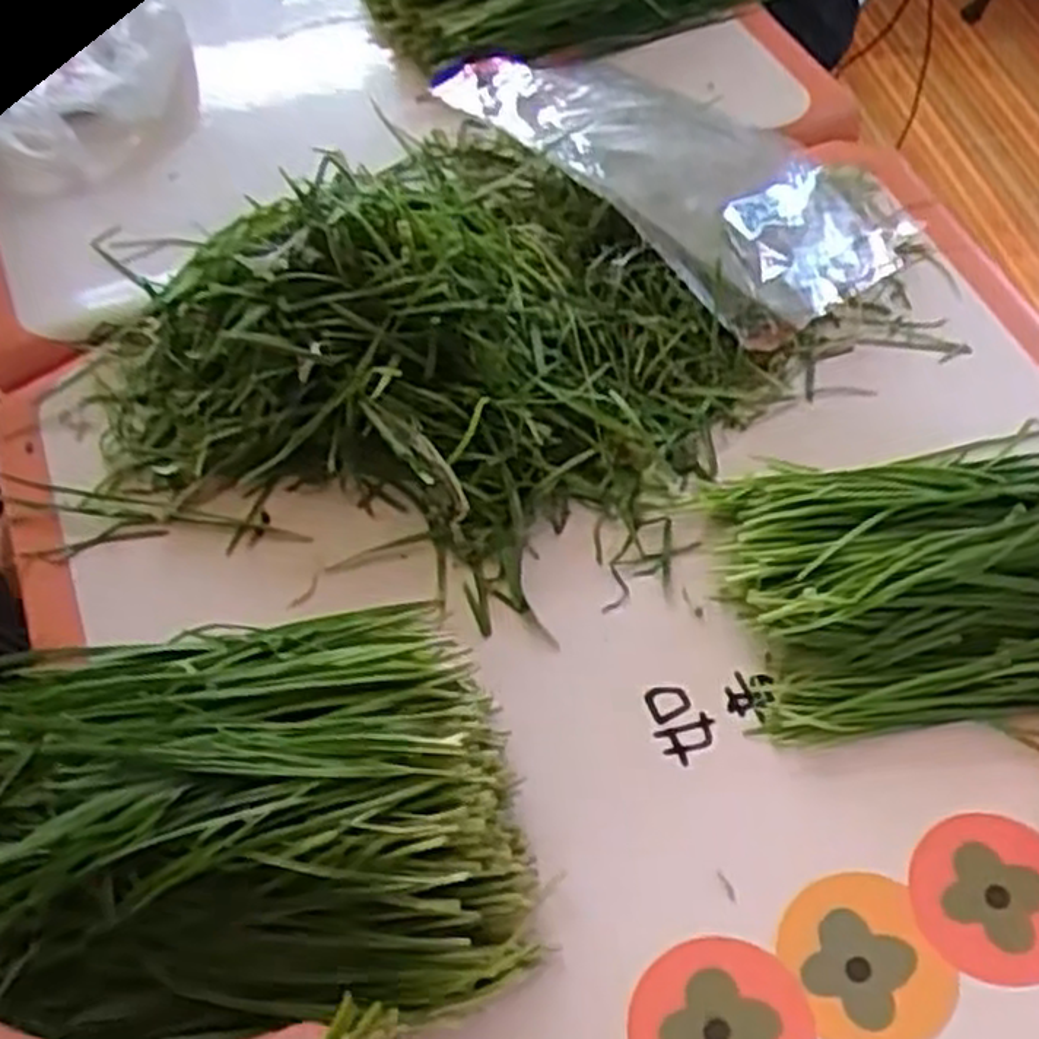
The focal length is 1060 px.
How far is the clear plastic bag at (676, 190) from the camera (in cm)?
88.9
